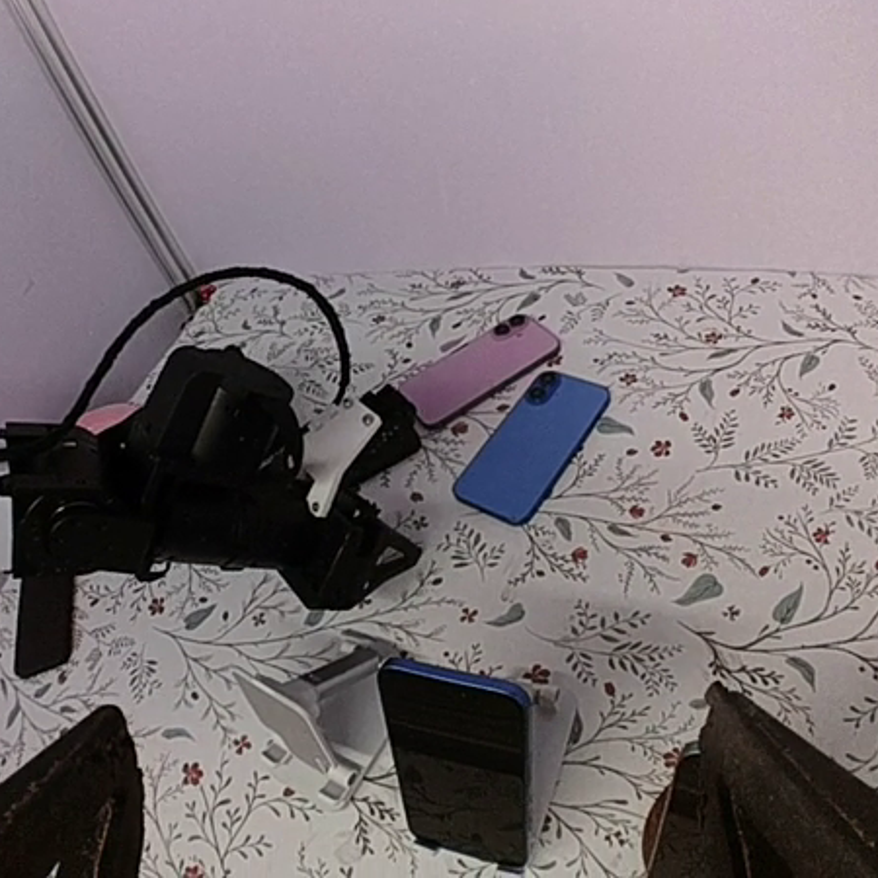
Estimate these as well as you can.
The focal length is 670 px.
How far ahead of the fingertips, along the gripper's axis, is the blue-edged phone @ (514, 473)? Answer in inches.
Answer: about 14.8 in
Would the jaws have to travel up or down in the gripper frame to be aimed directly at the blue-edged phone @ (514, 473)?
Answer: down
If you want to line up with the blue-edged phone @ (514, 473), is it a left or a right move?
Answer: right
